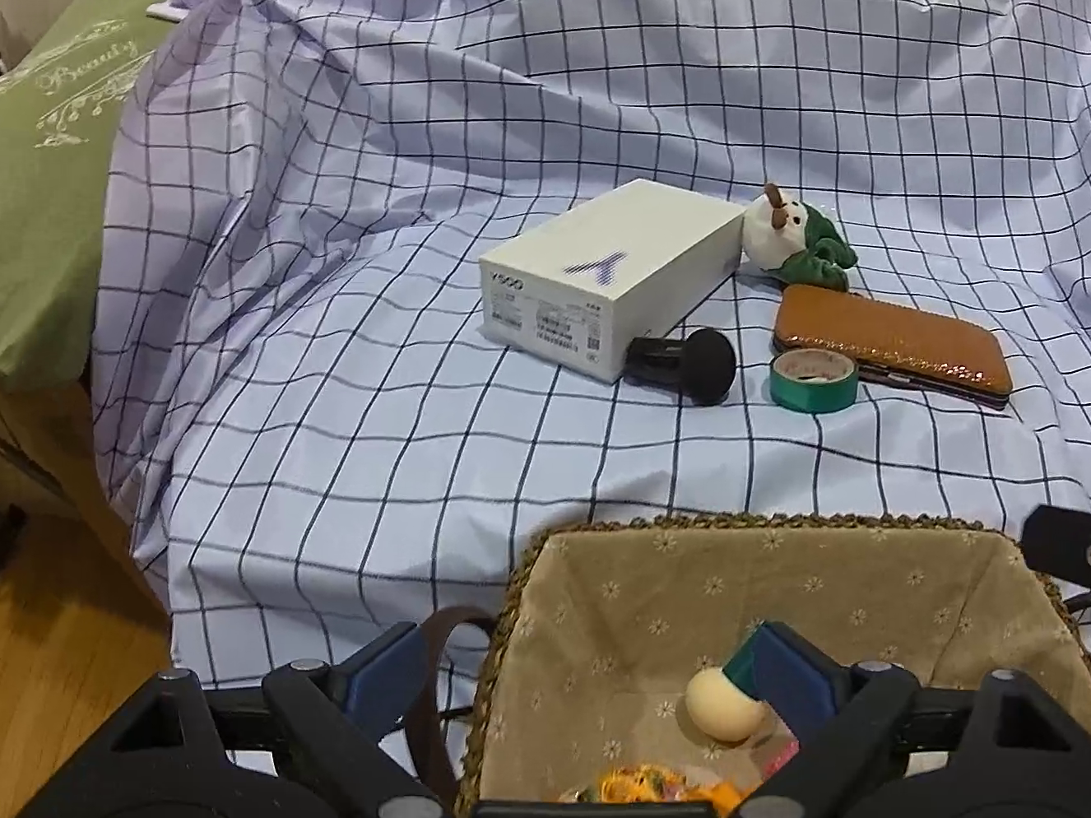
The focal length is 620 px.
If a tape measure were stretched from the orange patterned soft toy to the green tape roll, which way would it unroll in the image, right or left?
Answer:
right
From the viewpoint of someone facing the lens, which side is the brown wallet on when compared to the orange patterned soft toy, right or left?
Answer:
left
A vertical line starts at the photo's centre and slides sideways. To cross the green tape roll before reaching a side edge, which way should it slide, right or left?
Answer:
right
